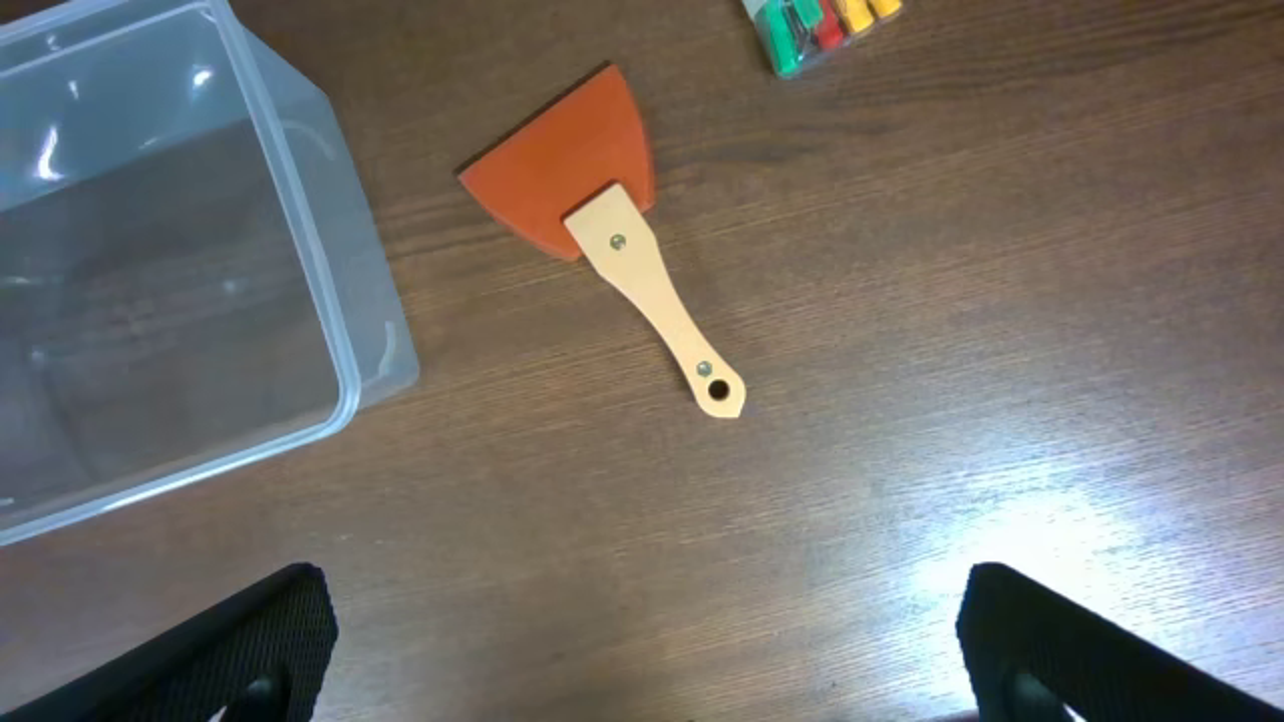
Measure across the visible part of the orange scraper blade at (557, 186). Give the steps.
Actual size ≈ 8.5 cm
Endpoints: (507, 223), (643, 125)
Size in pixels = sqrt((643 - 507)^2 + (223 - 125)^2) = 168 px
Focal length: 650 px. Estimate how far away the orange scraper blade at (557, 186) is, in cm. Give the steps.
Distance = focal length * actual size / size in pixels = 650 * 8.5 / 168 = 32.9 cm
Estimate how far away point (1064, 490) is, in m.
0.335
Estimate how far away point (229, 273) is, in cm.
35.1
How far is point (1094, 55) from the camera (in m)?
0.321
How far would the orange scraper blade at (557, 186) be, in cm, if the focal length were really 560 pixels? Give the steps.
Distance = focal length * actual size / size in pixels = 560 * 8.5 / 168 = 28.3 cm
